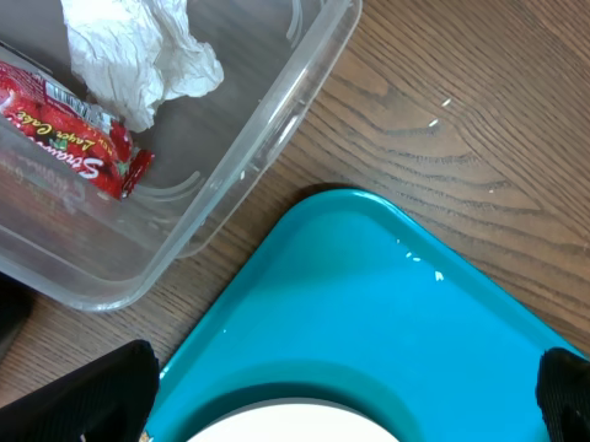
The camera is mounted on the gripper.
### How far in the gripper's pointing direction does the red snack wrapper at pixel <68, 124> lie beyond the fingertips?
~12.3 centimeters

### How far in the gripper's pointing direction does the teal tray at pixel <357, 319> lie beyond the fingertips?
~13.5 centimeters

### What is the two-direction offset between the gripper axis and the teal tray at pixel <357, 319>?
right by 0.6 centimeters, down by 9.9 centimeters

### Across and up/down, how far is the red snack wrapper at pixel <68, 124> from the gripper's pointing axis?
left by 13.6 centimeters, up by 3.0 centimeters

